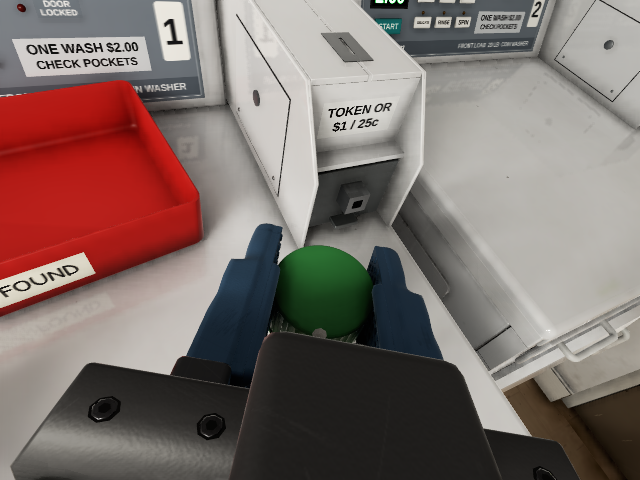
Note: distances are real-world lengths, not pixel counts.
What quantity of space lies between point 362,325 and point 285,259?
0.036 metres

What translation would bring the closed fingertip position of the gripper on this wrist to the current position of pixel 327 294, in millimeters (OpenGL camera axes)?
(2, -9, 29)

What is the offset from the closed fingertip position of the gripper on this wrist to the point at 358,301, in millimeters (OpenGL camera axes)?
(13, -12, 28)

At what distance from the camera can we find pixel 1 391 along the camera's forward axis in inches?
11.47

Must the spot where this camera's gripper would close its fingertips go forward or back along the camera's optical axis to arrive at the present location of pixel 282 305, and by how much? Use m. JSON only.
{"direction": "back", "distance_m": 0.035}

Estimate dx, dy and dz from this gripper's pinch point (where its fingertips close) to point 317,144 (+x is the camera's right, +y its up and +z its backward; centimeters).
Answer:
(-0.4, 10.7, -21.4)

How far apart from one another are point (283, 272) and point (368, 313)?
33 mm

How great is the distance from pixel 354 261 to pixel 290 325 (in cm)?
3.6

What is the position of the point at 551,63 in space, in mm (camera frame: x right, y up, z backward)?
(555, 423, -881)

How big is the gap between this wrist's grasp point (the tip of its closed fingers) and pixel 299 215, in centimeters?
24.3

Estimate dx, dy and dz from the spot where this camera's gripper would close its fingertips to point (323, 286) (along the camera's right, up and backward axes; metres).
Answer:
(0.000, -0.007, 0.027)

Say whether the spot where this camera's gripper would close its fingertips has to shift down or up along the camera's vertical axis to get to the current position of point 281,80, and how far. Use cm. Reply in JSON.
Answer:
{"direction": "up", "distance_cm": 16.4}

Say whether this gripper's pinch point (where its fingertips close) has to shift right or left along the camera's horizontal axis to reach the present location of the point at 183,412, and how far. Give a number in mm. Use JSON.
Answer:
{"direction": "left", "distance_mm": 25}

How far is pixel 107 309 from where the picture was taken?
0.345 meters

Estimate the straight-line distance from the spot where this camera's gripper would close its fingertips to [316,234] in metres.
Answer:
0.287

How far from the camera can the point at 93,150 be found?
0.456 m

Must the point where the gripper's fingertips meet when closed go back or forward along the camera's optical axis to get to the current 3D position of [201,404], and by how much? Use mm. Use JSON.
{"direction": "back", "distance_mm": 93}

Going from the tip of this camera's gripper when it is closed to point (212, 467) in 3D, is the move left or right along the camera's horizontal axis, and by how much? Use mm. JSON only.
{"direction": "left", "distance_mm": 18}

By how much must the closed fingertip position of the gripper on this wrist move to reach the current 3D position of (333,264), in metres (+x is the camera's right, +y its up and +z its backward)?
(0.004, 0.001, 0.021)

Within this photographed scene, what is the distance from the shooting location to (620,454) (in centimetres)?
122.5
